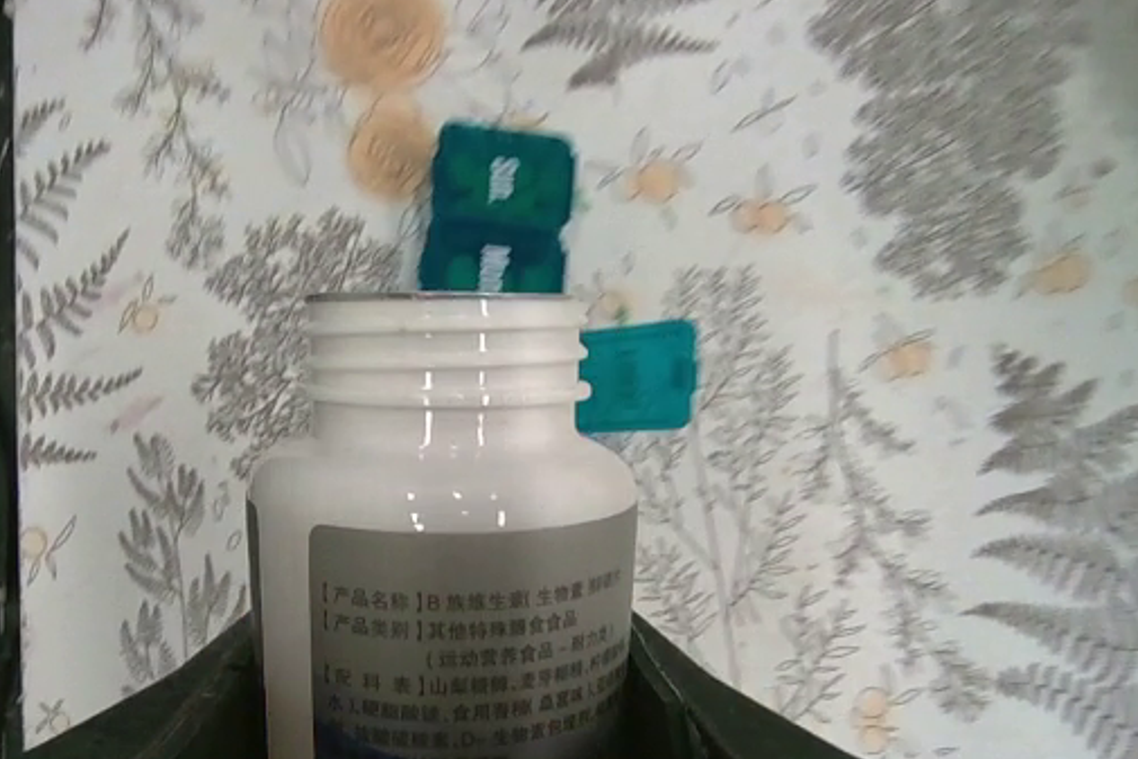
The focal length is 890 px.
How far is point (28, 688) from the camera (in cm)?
24.9
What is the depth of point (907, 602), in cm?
26.0
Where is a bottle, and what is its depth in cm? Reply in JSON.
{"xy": [440, 539], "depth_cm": 9.2}
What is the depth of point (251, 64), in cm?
27.2
